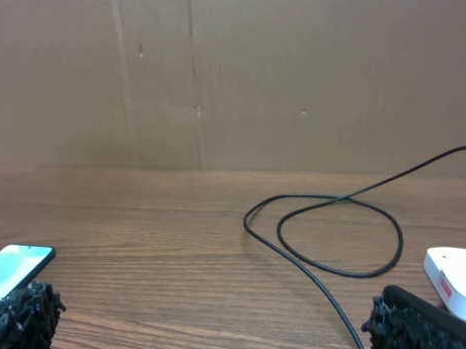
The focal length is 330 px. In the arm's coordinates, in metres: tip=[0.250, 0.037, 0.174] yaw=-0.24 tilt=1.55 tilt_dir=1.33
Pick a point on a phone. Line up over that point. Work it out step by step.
Phone: at (18, 262)
Spot straight below the gripper: below the image
Error right in the image: about -0.258 m
Error up in the image: about 0.246 m
Image right, in the arm's axes = (cos(yaw), sin(yaw)) = (cos(-0.24), sin(-0.24)) = (0.971, -0.238)
Image up, in the arm's axes = (-sin(yaw), cos(yaw)) = (0.238, 0.971)
Move = error right * image right + error up * image up = -0.258 * (0.971, -0.238) + 0.246 * (0.238, 0.971) = (-0.192, 0.300) m
New position = tip + move = (0.250, 0.037) + (-0.192, 0.300) = (0.058, 0.337) m
Distance to move = sqrt((-0.192)^2 + 0.300^2) = 0.356 m
Lined up to begin with (within 0.02 m)? 0.356 >= 0.02, so no
